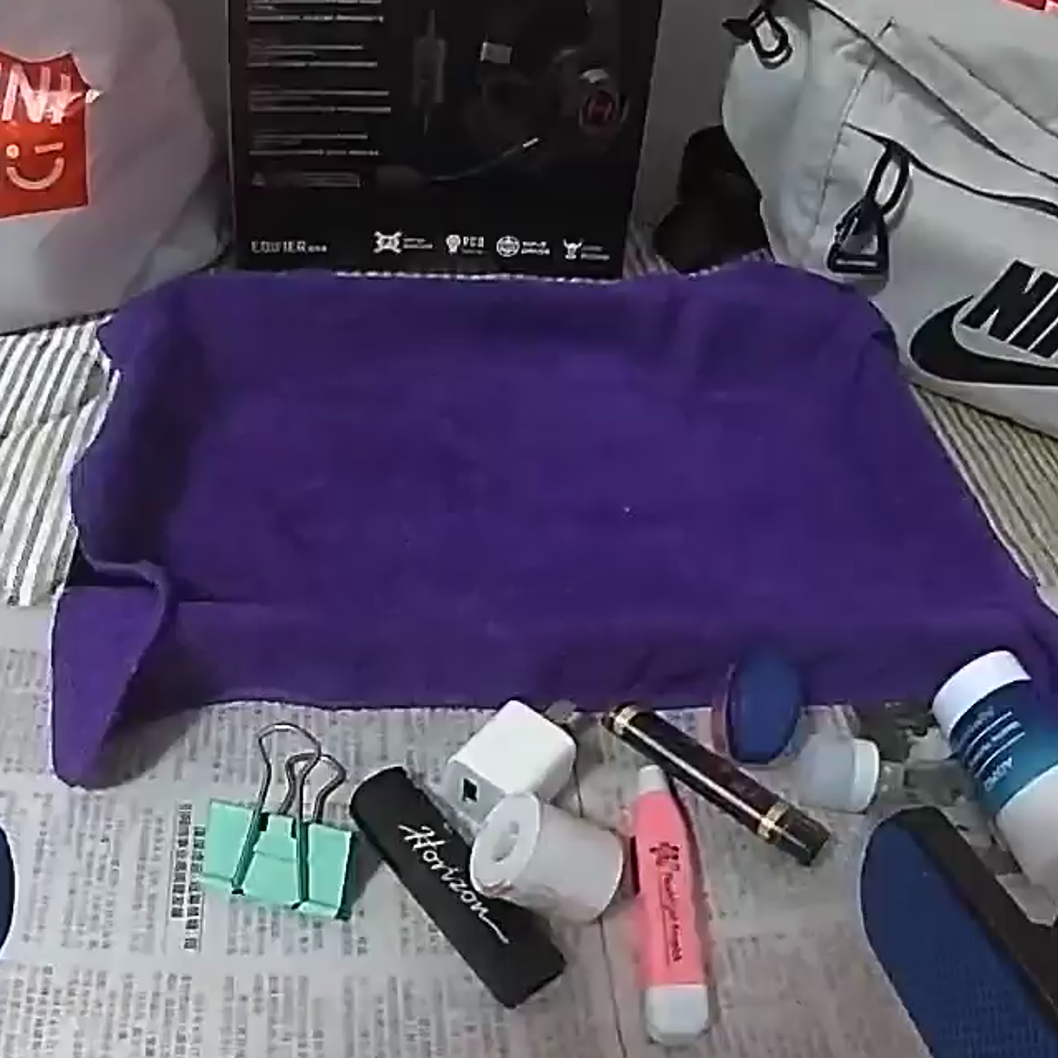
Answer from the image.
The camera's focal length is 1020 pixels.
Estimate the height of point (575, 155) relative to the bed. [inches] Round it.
3 in.
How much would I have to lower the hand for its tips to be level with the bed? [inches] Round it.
6 in.
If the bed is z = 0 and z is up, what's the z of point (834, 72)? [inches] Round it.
6 in.
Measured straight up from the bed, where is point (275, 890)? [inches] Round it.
0 in.
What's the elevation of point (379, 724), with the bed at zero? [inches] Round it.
0 in.
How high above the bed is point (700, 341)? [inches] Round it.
1 in.
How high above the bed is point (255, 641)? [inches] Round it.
1 in.
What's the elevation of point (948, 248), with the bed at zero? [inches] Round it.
4 in.
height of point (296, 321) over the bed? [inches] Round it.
1 in.
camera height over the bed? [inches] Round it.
10 in.
